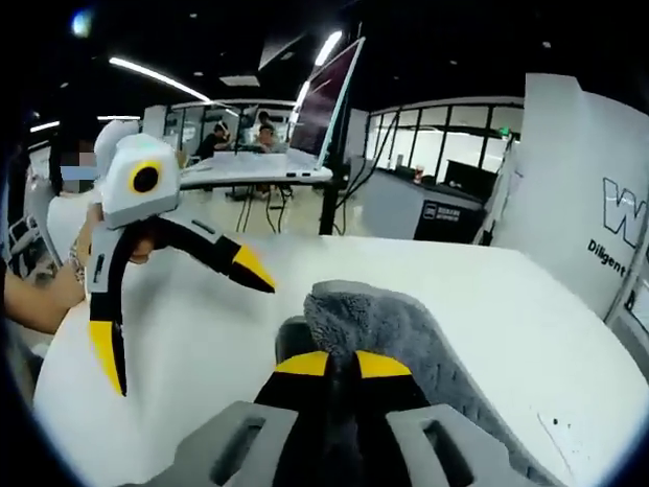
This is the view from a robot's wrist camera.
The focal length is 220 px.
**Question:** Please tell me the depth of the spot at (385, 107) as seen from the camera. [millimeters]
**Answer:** 5032

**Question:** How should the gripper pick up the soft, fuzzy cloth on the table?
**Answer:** Pinch a raised fold or edge

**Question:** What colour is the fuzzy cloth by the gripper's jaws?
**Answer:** Grey

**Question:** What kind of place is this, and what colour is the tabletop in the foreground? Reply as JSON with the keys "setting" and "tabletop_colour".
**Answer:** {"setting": "indoor office or workspace", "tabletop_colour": "white"}

